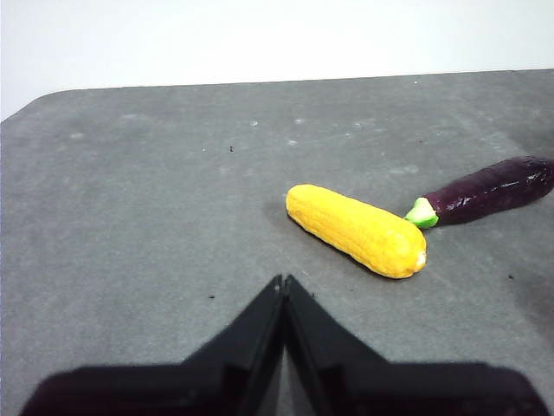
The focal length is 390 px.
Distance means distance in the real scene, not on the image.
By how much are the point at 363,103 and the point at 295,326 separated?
553 mm

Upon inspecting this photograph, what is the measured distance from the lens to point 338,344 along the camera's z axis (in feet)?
0.28

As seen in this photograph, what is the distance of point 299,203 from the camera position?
33.1 cm

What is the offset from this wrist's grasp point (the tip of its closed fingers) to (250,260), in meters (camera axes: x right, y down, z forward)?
(-0.026, 0.014, 0.179)

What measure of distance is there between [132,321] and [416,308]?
191mm

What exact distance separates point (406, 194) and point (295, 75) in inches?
15.75

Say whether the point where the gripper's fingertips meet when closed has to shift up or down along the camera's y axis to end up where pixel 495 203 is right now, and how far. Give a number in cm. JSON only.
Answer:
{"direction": "up", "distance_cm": 3.1}

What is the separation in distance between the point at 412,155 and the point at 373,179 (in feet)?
0.25

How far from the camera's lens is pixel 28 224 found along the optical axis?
0.36 m

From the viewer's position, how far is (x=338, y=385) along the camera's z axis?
0.06 meters

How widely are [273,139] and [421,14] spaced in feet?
1.24

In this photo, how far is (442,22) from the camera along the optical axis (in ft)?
2.21

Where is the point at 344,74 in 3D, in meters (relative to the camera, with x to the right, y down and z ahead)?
(0.110, -0.241, 0.707)

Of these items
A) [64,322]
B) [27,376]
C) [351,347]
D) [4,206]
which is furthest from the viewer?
[4,206]

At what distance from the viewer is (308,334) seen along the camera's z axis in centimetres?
9.0

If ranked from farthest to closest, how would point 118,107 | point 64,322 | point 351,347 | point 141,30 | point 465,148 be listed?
point 141,30, point 118,107, point 465,148, point 64,322, point 351,347

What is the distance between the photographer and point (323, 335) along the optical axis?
8.9 cm

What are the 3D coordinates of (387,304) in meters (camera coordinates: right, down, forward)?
(0.071, 0.066, 0.271)

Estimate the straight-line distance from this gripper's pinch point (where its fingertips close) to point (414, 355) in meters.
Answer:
0.14

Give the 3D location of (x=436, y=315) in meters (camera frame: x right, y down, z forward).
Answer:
(0.101, 0.071, 0.262)

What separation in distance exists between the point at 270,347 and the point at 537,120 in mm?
570

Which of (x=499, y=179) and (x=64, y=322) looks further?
(x=499, y=179)

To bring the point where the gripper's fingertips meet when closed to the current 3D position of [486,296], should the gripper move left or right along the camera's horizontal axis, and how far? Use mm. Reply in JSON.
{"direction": "right", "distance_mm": 141}

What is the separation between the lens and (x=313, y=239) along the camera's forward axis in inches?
13.10

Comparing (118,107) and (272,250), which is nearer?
(272,250)

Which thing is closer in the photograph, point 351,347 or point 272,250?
point 351,347

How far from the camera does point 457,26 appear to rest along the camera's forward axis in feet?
2.22
